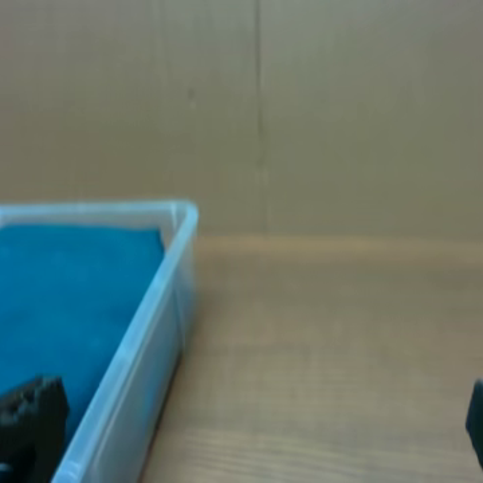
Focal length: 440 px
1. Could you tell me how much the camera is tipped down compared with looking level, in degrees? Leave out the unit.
29
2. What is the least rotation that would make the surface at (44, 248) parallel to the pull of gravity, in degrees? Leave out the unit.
81
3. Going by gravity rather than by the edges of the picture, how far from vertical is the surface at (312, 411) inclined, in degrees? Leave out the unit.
90
